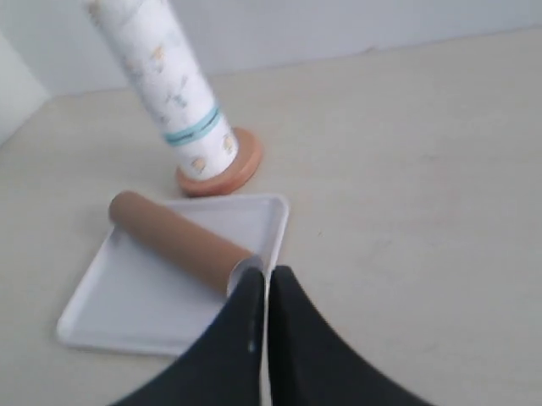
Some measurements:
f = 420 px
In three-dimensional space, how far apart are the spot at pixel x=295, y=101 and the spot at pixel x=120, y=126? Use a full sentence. The Euclidean distance from the spot at pixel x=295, y=101 to the spot at pixel x=120, y=126 measures 14.6 inches.
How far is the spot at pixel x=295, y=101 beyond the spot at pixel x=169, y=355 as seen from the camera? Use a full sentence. Relative to the spot at pixel x=169, y=355, the spot at pixel x=295, y=101 is further back by 9.3 inches.
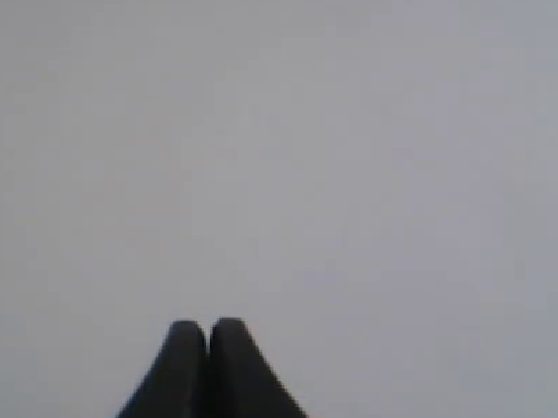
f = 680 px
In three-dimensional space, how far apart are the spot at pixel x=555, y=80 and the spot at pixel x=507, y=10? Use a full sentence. The Euclidean distance from the spot at pixel x=555, y=80 to the spot at pixel x=507, y=10 measures 2.1 inches.
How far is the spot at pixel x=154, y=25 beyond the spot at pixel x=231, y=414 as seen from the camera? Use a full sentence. Relative to the spot at pixel x=231, y=414, the spot at pixel x=154, y=25 is further back by 12.2 inches.
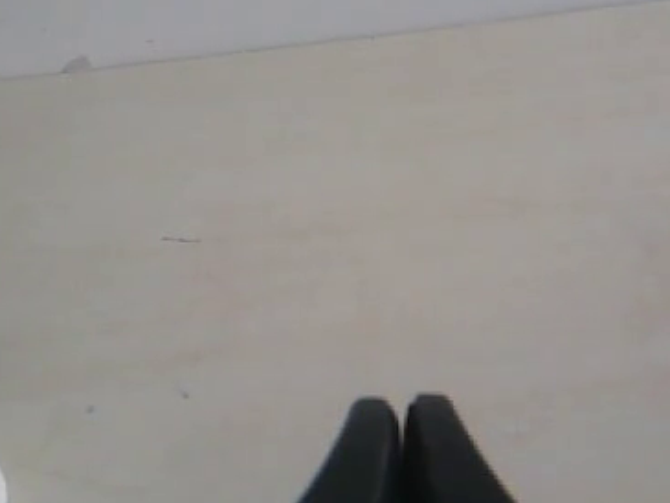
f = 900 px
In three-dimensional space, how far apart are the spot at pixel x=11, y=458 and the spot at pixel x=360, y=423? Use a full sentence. The Euclidean distance from the spot at pixel x=11, y=458 to the spot at pixel x=360, y=423 measures 12.2 inches.
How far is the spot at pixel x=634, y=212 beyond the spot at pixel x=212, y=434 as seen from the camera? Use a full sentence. Relative to the spot at pixel x=212, y=434, the spot at pixel x=634, y=212 is further back by 3.1 inches.
